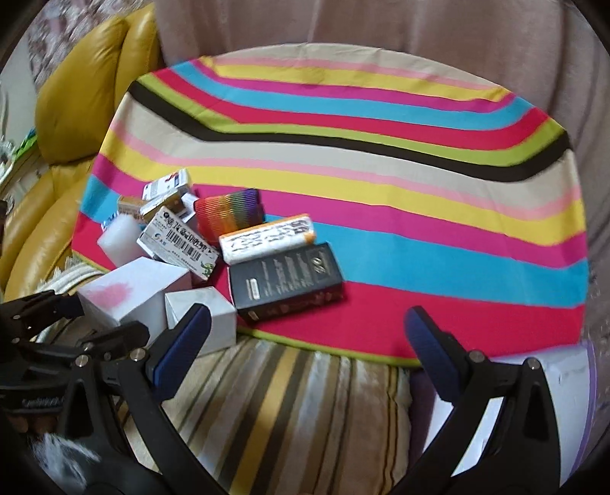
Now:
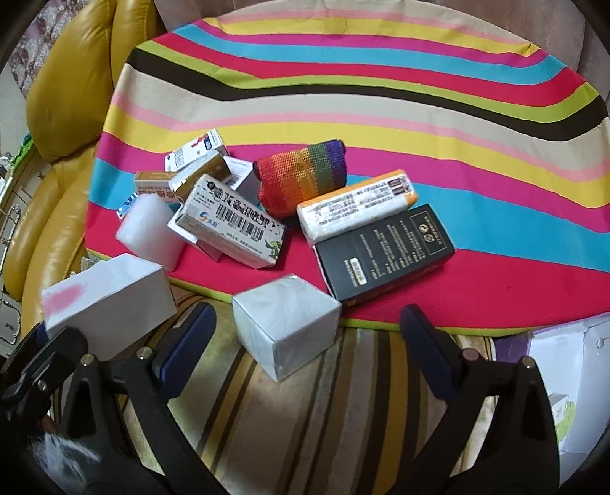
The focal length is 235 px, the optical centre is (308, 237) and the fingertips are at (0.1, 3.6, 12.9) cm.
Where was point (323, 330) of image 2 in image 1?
[221, 328]
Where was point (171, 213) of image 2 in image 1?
[140, 232]
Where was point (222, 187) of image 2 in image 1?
[174, 218]
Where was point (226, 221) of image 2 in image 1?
[173, 242]
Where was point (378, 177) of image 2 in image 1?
[285, 219]
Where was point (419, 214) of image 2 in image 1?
[316, 249]
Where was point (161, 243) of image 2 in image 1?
[128, 253]
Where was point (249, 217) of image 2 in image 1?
[191, 242]
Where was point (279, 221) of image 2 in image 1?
[215, 248]
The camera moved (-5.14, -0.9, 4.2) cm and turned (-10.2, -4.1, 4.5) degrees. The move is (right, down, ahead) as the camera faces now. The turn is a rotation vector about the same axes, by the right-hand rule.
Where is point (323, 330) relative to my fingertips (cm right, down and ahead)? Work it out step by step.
Match in image 1: (221, 328)
Lens distortion: too large to triangulate
Depth: about 11.2 cm
Right of the camera: about 0.7 cm
Down from the camera: about 4.7 cm
From the fingertips = (right, down, depth) - fingertips = (0.7, 4.7, 11.2) - (0.1, 3.6, 12.9) = (0.6, 1.1, -1.7) cm
Between the fingers? yes
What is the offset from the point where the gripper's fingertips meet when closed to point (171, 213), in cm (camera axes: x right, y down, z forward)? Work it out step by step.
Match in image 1: (140, 232)
Lens distortion: too large to triangulate
Depth: about 17.2 cm
Right of the camera: about -11.4 cm
Down from the camera: about -2.0 cm
From the fingertips = (right, down, depth) - fingertips = (-11.4, -2.0, 17.2) - (0.1, 3.6, 12.9) = (-11.5, -5.6, 4.3) cm
Between the fingers? no
